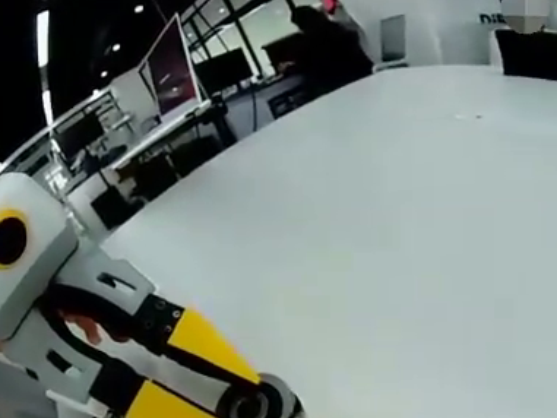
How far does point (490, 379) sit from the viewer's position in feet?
0.33

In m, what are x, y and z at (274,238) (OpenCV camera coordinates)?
(-0.004, 0.027, 0.273)

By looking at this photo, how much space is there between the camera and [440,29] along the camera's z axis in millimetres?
1752

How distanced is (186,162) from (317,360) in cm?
269.9

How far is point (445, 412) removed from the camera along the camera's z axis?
0.319 ft

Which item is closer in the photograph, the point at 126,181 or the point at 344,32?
the point at 344,32

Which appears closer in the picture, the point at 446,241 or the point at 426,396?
the point at 426,396

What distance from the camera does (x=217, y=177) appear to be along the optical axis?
51.9 centimetres

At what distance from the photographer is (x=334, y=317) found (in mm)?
171

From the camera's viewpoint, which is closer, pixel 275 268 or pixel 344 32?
pixel 275 268

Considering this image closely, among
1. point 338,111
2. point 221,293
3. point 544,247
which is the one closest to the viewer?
point 544,247

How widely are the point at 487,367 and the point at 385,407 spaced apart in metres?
0.05

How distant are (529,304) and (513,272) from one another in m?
0.03

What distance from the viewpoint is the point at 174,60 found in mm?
683

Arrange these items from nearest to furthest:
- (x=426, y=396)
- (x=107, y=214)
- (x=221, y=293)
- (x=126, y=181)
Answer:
1. (x=426, y=396)
2. (x=221, y=293)
3. (x=107, y=214)
4. (x=126, y=181)

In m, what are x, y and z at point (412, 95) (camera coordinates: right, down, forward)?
(0.268, -0.244, 0.564)

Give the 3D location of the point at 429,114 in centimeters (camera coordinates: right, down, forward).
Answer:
(22.9, -15.7, 42.8)

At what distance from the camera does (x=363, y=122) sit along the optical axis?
49.4 cm

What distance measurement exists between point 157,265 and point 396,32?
2.21 m

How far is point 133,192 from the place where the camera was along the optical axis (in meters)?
3.76

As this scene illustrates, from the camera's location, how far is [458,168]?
26.4 cm

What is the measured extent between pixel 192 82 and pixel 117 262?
599mm

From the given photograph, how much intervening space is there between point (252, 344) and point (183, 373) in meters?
0.05
